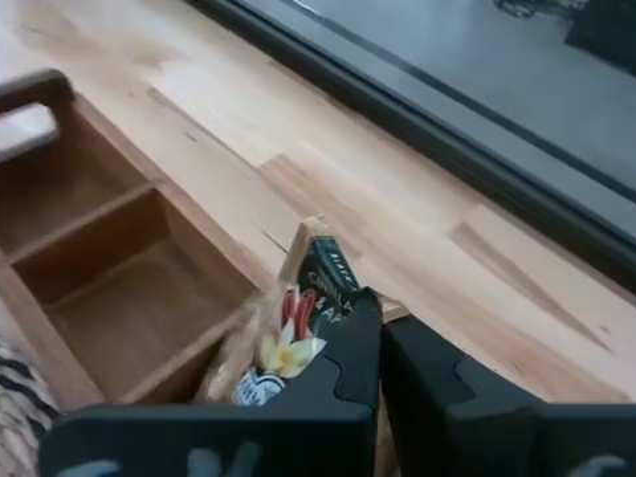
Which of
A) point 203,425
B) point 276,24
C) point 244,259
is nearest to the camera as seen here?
point 203,425

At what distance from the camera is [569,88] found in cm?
199.0

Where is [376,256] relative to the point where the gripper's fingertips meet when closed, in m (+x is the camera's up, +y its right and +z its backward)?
(0.009, 0.018, -0.136)

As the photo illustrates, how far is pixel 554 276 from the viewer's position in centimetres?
24.5

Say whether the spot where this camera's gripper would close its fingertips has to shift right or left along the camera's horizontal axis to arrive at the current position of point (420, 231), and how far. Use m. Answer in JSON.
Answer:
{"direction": "right", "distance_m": 0.047}

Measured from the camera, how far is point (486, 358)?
21.2 cm

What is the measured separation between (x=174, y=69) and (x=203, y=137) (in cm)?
8.1

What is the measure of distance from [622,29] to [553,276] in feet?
8.522

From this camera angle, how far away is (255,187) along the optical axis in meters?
0.267

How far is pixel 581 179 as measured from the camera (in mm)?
1602

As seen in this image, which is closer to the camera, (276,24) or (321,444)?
(321,444)

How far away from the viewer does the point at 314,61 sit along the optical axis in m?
0.329

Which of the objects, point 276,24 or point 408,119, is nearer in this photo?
point 408,119

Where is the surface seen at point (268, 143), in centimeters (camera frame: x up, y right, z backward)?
(6.4, -3.3, -29.2)

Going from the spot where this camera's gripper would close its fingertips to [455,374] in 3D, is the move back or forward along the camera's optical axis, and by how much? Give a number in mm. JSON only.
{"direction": "back", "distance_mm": 42}

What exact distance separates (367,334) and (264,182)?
7.86 inches

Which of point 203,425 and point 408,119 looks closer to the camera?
point 203,425

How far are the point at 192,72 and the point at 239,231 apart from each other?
0.157 m

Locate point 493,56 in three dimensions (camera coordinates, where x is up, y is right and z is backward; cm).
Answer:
(91.1, 87.9, -210.9)

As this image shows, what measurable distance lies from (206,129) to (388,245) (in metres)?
0.148

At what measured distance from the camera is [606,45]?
2201 mm

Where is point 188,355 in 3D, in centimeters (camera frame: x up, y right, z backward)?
(-4.1, -4.5, -15.2)

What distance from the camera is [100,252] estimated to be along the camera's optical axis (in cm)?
19.9

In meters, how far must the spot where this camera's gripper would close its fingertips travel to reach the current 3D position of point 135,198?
0.132

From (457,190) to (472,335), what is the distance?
10.4cm

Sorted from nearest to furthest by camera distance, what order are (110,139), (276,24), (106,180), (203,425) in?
(203,425), (110,139), (106,180), (276,24)

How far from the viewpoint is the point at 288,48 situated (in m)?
0.340
